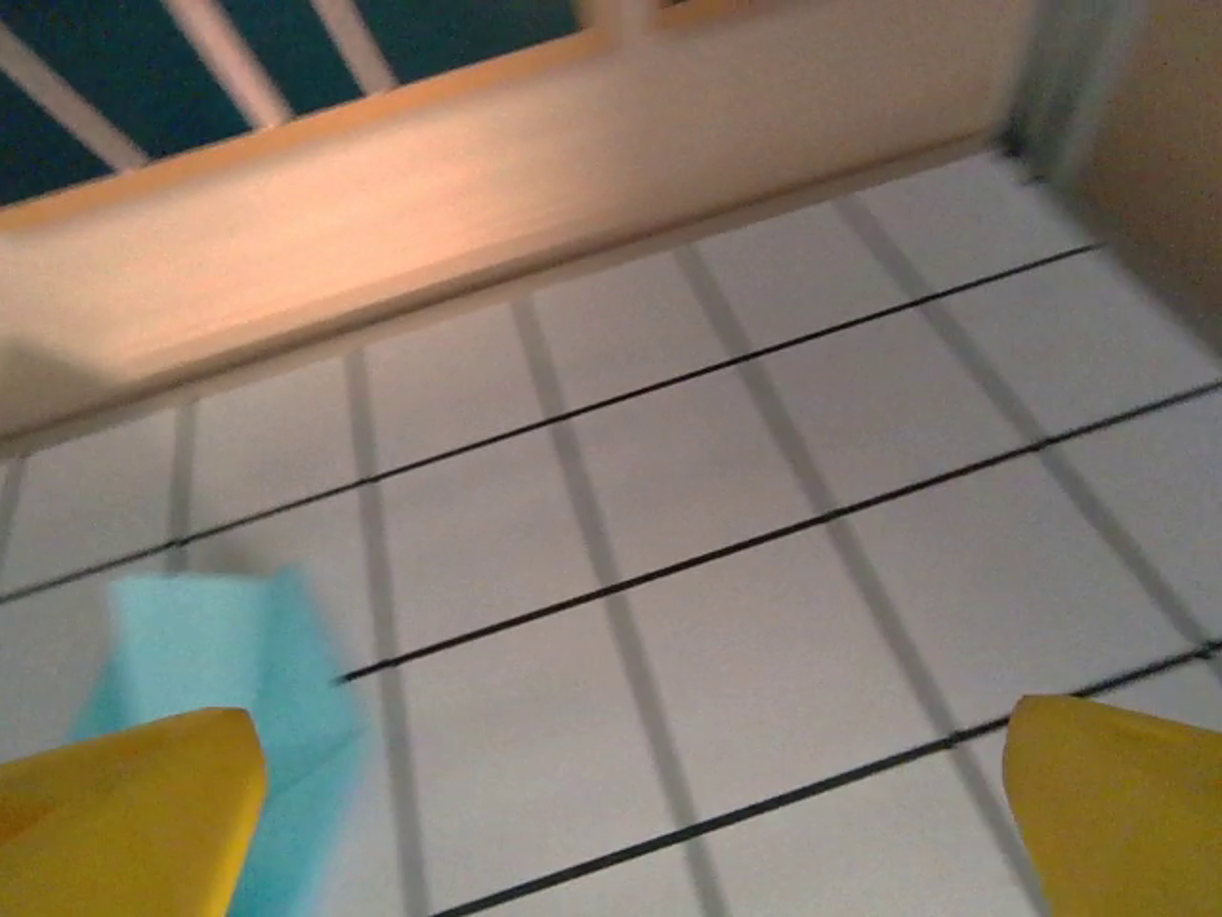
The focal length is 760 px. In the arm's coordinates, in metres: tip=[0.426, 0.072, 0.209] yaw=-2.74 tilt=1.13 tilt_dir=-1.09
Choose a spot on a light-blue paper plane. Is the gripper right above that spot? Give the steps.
Light-blue paper plane: at (201, 640)
Going straight down, the gripper lands: below the picture
Offset right in the picture ≈ -0.202 m
Offset up in the picture ≈ 0.103 m
Picture right, in the arm's axes = (cos(yaw), sin(yaw)) = (cos(-2.74), sin(-2.74)) = (-0.920, -0.391)
Picture up, in the arm's axes = (-sin(yaw), cos(yaw)) = (0.391, -0.920)
Move = offset right · picture right + offset up · picture up = -0.202 · (-0.920, -0.391) + 0.103 · (0.391, -0.920) = (0.226, -0.016) m
Goal = tip + move = (0.426, 0.072) + (0.226, -0.016) = (0.652, 0.056) m
Length of the move = √(0.226² + (-0.016)²) = 0.227 m
Lined up (within 0.02 m)? 0.227 ≥ 0.02, so no
